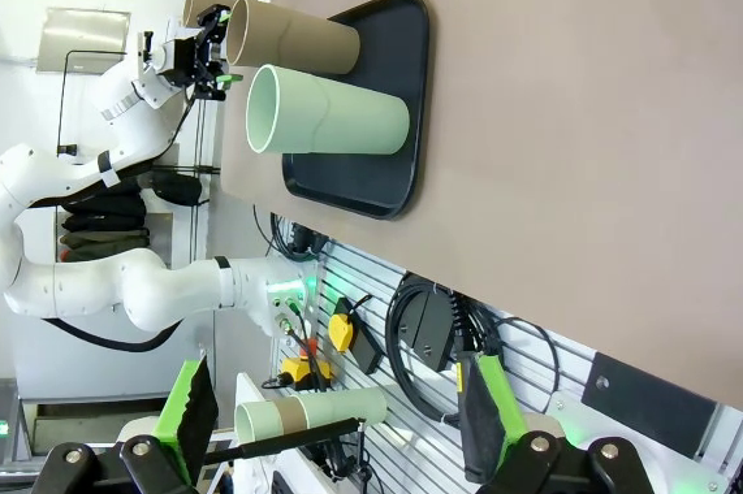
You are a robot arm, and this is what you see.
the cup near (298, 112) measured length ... 17 cm
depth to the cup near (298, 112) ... 42 cm
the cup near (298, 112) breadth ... 7 cm
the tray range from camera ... 56 cm
